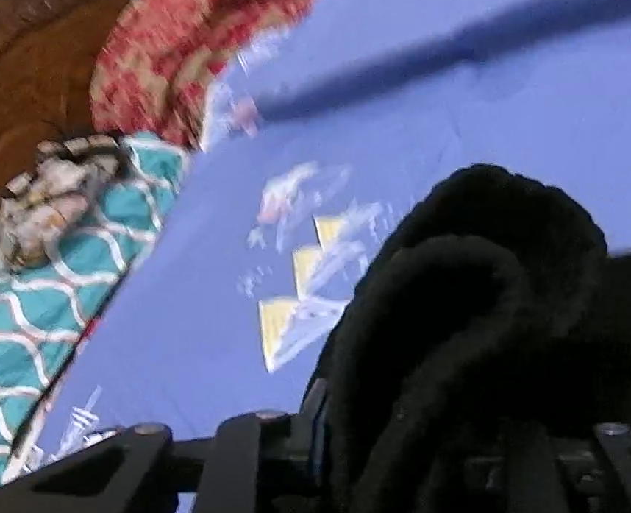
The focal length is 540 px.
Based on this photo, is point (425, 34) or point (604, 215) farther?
point (425, 34)

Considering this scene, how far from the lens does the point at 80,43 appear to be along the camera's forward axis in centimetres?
101.6

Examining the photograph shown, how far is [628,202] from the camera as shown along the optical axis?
0.769 feet

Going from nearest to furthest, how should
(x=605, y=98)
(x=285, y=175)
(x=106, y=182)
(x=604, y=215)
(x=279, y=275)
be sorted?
(x=604, y=215) < (x=605, y=98) < (x=279, y=275) < (x=285, y=175) < (x=106, y=182)

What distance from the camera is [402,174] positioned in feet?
1.28

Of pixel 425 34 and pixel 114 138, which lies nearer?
pixel 425 34

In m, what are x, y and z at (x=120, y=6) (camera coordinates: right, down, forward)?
(-0.447, -0.548, 1.074)

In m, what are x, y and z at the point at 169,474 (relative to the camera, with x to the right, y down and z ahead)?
(-0.025, 0.036, 0.083)

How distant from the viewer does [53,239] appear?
676mm

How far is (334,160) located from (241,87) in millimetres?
295

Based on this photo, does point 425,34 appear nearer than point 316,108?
Yes

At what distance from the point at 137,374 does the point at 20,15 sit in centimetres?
87.4

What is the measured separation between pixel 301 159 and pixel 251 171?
0.10 meters

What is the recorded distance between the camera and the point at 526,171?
300 mm

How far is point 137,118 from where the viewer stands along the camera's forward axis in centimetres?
84.3

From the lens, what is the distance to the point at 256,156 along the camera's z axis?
2.116 ft

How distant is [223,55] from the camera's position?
79.4 centimetres

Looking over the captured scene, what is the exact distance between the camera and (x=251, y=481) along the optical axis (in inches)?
2.79

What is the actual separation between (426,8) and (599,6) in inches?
6.69

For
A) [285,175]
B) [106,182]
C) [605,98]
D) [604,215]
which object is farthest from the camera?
[106,182]

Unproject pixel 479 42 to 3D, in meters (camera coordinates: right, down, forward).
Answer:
(0.130, -0.175, 0.404)

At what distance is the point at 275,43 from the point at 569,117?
0.49m

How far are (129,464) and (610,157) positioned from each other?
0.909 feet
